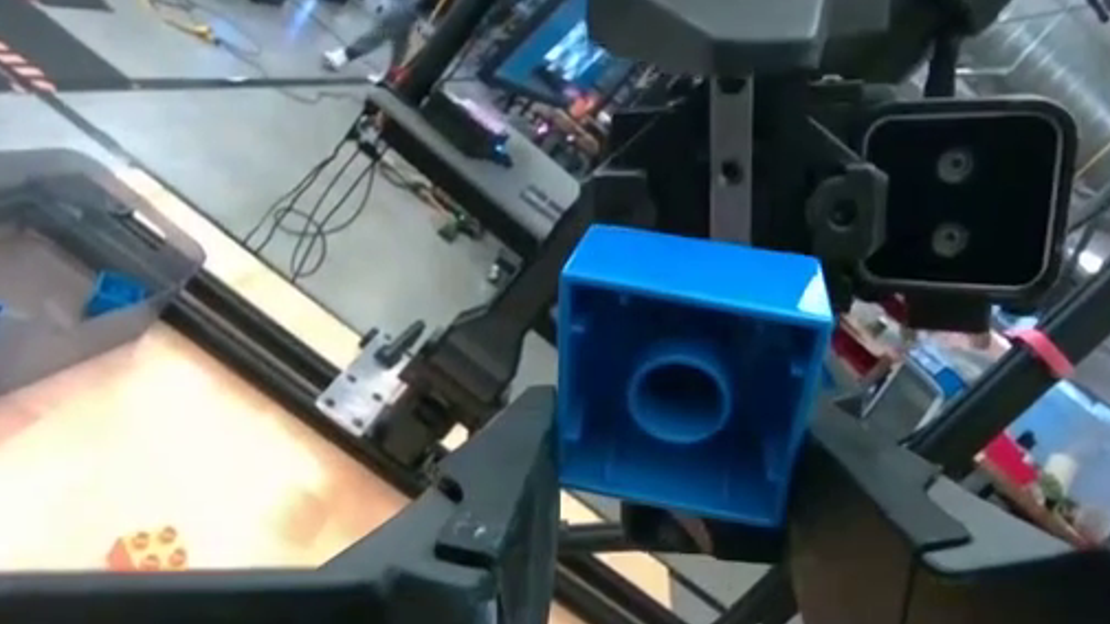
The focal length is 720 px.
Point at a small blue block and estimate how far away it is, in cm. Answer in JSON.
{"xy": [119, 291], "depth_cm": 55.6}
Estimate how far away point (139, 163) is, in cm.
232.2
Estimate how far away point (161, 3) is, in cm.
347.3
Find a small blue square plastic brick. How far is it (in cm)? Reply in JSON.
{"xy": [695, 319], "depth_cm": 8.9}
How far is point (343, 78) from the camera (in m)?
4.493
